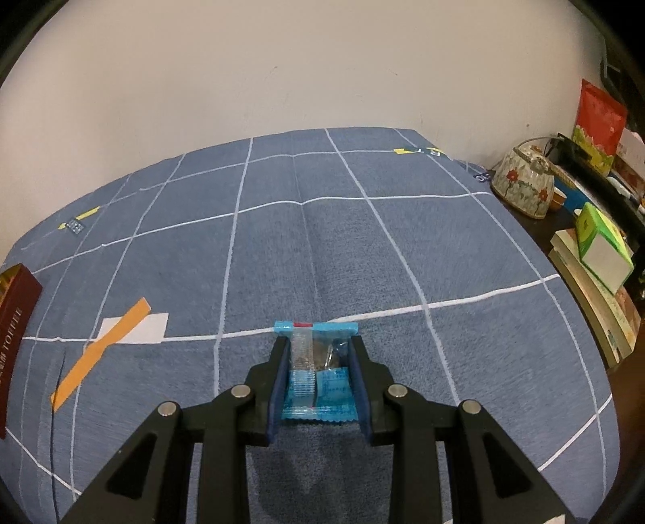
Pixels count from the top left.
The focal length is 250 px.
How far off is the spot at column 387, row 227 from whoever took this picture?
~19.3 cm
So how far away from us is the spot at column 303, row 202 in this picture?
~22.1 cm
The spot at column 429, row 313 is it farther from camera than the spot at column 240, row 97?
nope
How much distance separates the camera from the spot at column 469, row 371?
~11.3 cm
Tell me how far into the scene the spot at column 261, row 380 sits, measured from the camera.
~8.2 cm
In this picture, how far from the camera is the spot at column 479, row 351?
~11.9 cm
Give the 3D distance separating the spot at column 261, row 380 and the spot at column 429, row 313.
~10.6 cm
